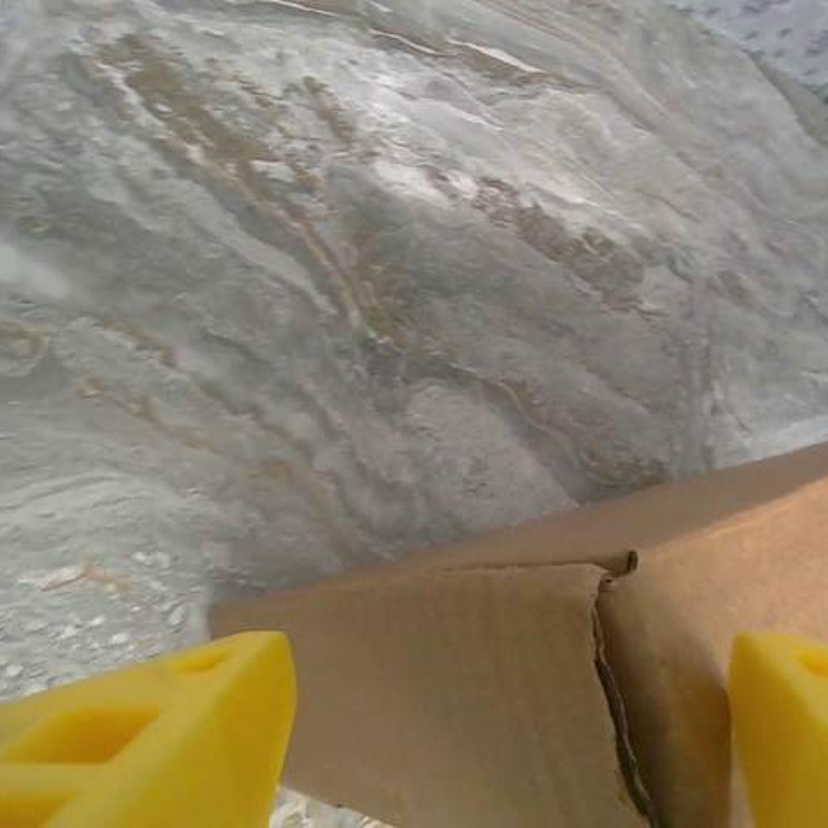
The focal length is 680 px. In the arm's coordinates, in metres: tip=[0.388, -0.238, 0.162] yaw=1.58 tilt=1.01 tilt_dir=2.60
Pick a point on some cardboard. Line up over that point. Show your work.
Cardboard: pixel (518, 677)
Where the gripper would land: (507, 669)
Offset right in the image ≈ 0.005 m
Offset up in the image ≈ -0.001 m
Image right, in the arm's axes = (cos(yaw), sin(yaw)) = (cos(1.58), sin(1.58)) = (-0.009, 1.000)
Image up, in the arm's axes = (-sin(yaw), cos(yaw)) = (-1.000, -0.009)
Move = offset right * image right + offset up * image up = 0.005 * (-0.009, 1.000) + (-0.001) * (-1.000, -0.009) = (0.001, 0.005) m
New position = tip + move = (0.388, -0.238) + (0.001, 0.005) = (0.389, -0.233) m
Length of the move = sqrt(0.001^2 + 0.005^2) = 0.005 m
Already lined up (within 0.02 m)? 0.005 < 0.02, so yes
